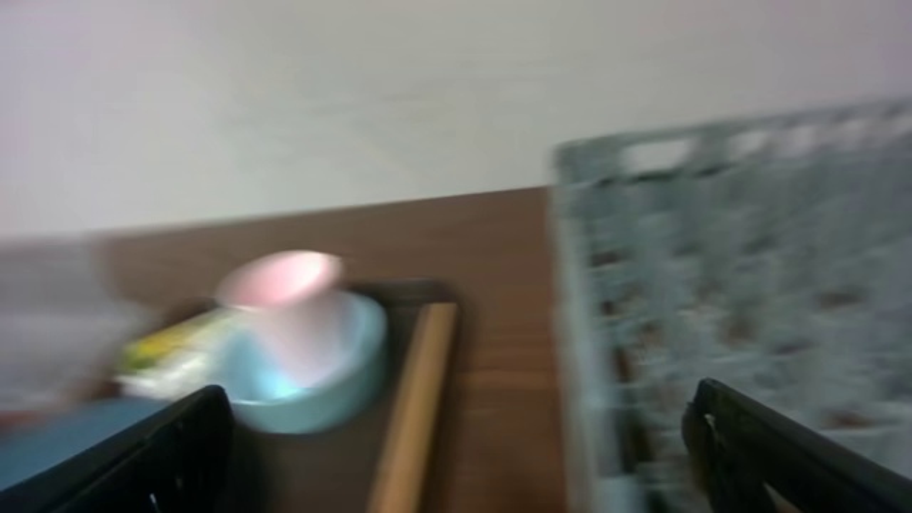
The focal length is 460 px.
Ignoring the half of the frame that the pink cup near (291,307) is in, which half remains to look at, right or left?
Right
To back off from the pink cup near (291,307), should the gripper head left or right in the camera's view?
Right
If you convert top-origin pixel y to y-up coordinates using y' = height - y, which has the smaller y', the chopsticks near (413,399) or the pink cup near (291,307)?
The chopsticks
To get the rack near (741,284) out of the picture by the shortest sideways route, do I slide it left or right?
Right
With columns numbered from the left edge, is the column shift that would bring the rack near (741,284) to the centre negative or positive?
Negative
